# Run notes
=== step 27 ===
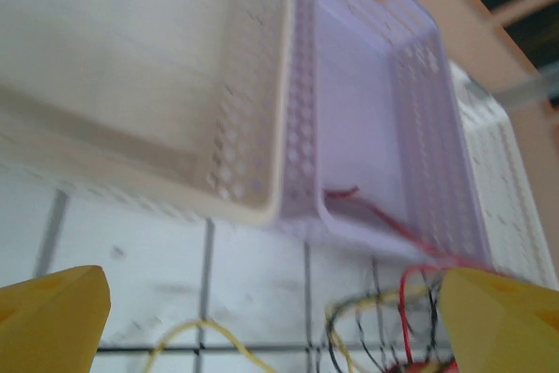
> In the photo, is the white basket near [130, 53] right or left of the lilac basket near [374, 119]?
left
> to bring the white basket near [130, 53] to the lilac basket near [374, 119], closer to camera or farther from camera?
farther
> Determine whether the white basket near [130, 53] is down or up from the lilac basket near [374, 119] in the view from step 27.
up
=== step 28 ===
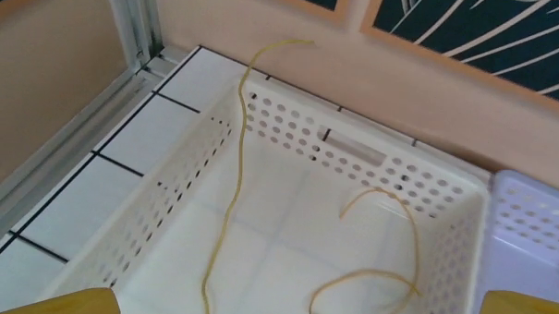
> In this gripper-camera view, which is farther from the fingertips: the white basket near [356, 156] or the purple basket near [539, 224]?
purple basket
